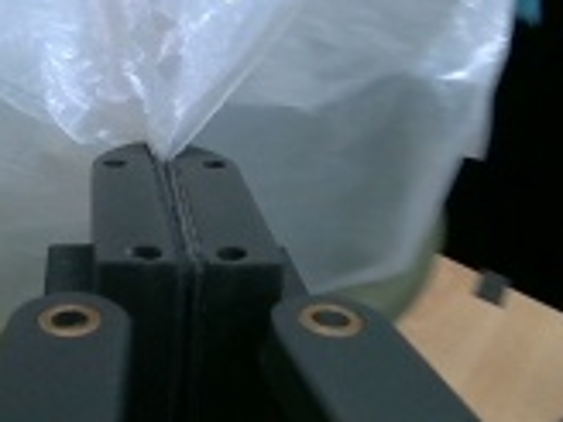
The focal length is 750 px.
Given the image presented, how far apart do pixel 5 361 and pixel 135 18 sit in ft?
0.34

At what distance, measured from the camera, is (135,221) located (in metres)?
0.09

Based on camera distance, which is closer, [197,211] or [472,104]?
[197,211]

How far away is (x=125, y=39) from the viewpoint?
15.1 cm

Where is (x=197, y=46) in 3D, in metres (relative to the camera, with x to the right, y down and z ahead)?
(-0.017, -0.032, 0.147)

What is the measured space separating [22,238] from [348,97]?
7.6cm

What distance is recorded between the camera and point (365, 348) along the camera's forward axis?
0.08 metres

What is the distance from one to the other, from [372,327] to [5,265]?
0.09 metres

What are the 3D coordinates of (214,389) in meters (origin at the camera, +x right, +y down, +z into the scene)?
(-0.008, 0.022, 0.090)

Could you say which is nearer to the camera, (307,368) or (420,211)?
(307,368)

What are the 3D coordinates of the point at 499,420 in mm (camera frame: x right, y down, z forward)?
(122, 122, 465)

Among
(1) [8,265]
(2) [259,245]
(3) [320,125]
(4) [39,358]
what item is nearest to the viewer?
(4) [39,358]

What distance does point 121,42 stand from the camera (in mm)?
151

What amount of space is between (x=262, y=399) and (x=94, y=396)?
31 mm

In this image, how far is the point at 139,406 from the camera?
8.8cm

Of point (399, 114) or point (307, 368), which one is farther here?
point (399, 114)

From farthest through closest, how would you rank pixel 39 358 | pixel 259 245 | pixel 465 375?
pixel 465 375 > pixel 259 245 > pixel 39 358

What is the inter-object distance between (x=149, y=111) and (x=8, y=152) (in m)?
0.03

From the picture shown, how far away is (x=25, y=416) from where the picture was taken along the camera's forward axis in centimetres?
5.9

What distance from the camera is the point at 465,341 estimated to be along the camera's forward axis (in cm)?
53.1

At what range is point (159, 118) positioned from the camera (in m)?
0.14

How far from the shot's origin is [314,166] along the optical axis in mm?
165

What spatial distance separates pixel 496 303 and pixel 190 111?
1.588 feet
